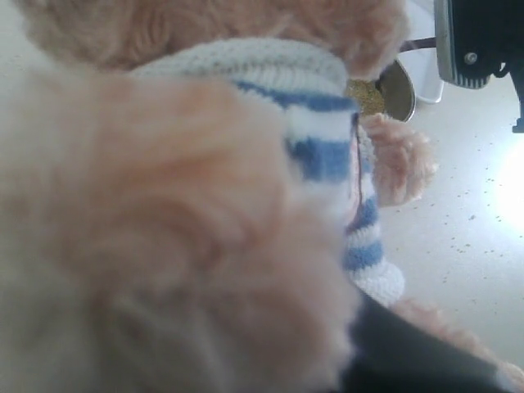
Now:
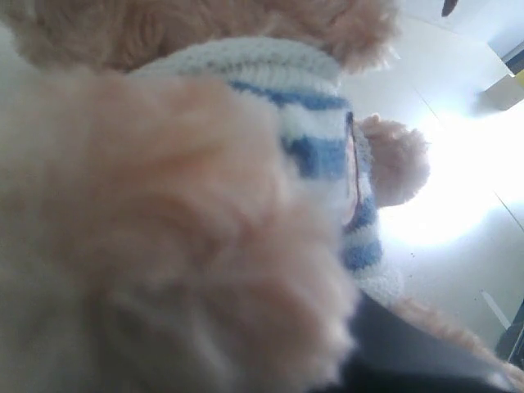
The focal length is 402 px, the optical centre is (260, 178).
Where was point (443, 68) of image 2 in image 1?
out of view
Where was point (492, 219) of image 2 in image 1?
out of view
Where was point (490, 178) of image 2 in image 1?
out of view
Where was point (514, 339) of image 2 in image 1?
out of view
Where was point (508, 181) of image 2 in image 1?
out of view
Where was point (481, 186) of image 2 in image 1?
out of view
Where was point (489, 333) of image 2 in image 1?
out of view
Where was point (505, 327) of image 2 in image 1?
out of view
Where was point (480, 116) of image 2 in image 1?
out of view
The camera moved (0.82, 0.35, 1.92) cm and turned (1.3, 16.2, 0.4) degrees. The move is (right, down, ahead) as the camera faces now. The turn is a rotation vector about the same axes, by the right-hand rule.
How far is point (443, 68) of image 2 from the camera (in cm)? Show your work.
Match in image 1: out of view, so can't triangulate
Depth ≈ 108.9 cm
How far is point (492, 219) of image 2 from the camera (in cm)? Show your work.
Match in image 1: out of view, so can't triangulate
Depth ≈ 68.8 cm
